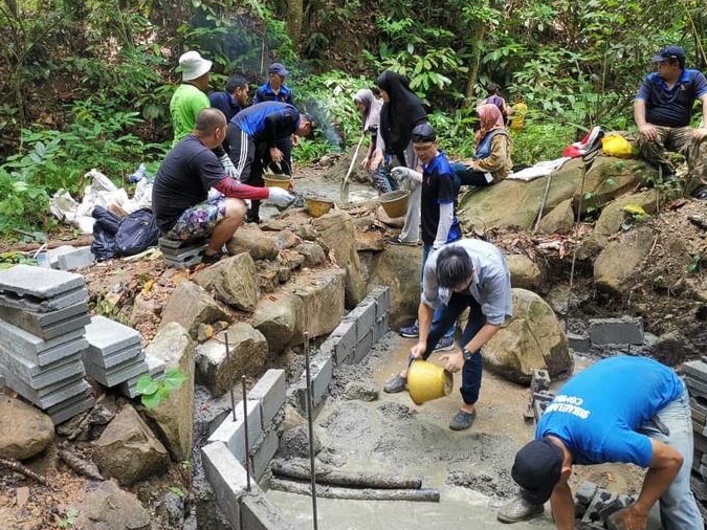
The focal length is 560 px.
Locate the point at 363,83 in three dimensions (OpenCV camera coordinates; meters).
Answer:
(0.21, -3.74, 11.50)

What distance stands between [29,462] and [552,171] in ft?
20.7

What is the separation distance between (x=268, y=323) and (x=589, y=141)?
5.08 m

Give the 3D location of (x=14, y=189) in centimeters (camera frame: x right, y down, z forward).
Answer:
(-384, -86, 627)

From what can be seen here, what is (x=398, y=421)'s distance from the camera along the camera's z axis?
4236 mm

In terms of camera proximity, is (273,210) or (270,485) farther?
(273,210)

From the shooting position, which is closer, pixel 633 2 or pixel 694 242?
pixel 694 242

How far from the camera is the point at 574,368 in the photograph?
535 cm

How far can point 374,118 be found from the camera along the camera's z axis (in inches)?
257

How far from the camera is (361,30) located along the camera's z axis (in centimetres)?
1264

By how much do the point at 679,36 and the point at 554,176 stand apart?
3772 millimetres

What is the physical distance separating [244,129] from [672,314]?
15.4 feet

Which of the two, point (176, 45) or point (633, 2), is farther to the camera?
point (176, 45)

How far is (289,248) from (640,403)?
10.9 feet

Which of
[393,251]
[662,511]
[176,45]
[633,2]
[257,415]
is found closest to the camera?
[662,511]

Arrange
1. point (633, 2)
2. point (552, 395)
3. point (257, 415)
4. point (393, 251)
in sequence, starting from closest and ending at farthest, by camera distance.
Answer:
point (257, 415), point (552, 395), point (393, 251), point (633, 2)

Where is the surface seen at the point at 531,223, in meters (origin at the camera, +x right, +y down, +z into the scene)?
(2.19, -0.51, 6.87)

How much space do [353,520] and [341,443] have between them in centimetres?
86

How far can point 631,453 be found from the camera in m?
2.45

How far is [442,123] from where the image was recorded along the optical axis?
11206mm

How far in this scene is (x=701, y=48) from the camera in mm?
7889

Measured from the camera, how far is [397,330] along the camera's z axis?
6.05 metres

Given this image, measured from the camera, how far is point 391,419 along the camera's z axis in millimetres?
4255
